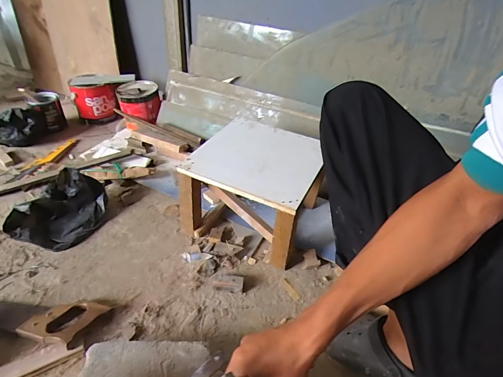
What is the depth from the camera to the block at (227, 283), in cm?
70.2
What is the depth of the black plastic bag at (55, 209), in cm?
79.2
